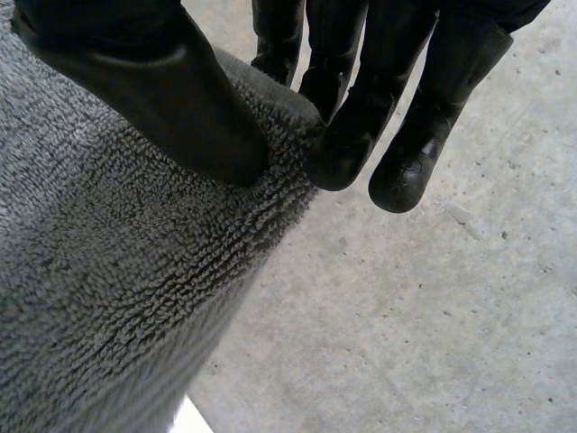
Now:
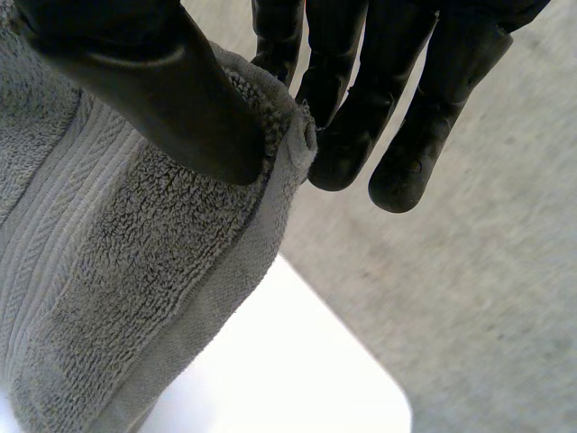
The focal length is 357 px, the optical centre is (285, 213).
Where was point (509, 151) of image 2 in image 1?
[447, 324]
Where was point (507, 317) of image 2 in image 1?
out of view
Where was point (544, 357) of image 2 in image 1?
out of view
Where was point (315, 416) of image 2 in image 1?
out of view
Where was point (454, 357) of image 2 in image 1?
out of view
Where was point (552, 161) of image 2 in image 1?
[488, 340]
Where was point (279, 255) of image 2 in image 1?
[202, 420]
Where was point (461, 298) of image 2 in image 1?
out of view
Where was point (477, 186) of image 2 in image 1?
[416, 359]
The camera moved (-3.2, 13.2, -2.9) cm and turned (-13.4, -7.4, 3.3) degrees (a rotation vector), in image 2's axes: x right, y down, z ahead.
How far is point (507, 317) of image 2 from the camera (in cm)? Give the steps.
In image 1: out of view, so can't triangulate
Depth ≈ 61.2 cm
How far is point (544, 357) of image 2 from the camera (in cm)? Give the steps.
In image 1: out of view, so can't triangulate
Depth ≈ 59.9 cm
